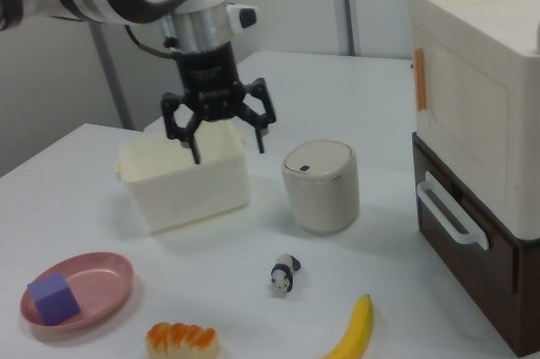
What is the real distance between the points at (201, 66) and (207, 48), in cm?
2.4
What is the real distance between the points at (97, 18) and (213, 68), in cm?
15.0
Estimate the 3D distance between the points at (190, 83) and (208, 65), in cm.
3.5
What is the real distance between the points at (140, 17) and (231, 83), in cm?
16.3
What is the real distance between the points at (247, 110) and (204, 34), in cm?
13.2
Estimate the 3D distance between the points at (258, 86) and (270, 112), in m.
0.041
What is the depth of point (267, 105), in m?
0.853
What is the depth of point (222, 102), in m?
0.836
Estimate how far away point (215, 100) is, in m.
0.842
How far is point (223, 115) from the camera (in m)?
0.855
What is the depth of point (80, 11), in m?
0.708
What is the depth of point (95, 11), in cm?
69.1
